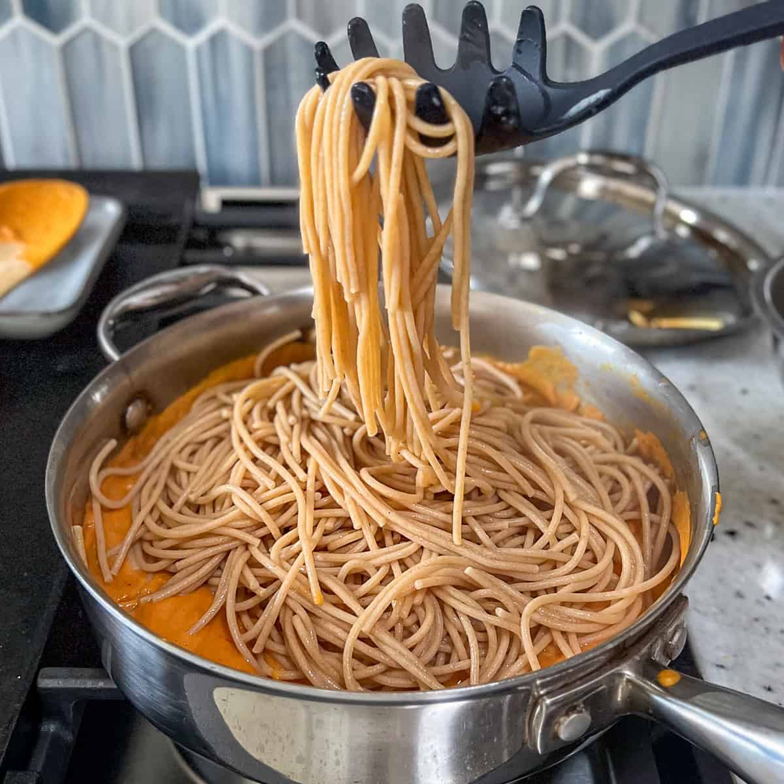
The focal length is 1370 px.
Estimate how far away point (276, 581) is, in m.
0.676
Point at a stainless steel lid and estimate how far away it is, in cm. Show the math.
Position in the image: (611, 248)
Opposite edges: (474, 204), (749, 295)
Apparent size = √((749 - 474)² + (295 - 204)²) = 290 px
True size ≈ 20.0 cm
Depth = focal length · true size / apparent size = 1370 · 20.0 / 290 = 94.5 cm
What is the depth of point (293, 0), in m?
0.944
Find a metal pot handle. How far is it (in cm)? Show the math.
Position in the image: (171, 297)
Opposite edges: (98, 322), (244, 272)
Apparent size = √((244 - 98)² + (322 - 272)²) = 154 px
True size ≈ 8.9 cm
Depth = focal length · true size / apparent size = 1370 · 8.9 / 154 = 79.2 cm
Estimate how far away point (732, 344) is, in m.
0.883
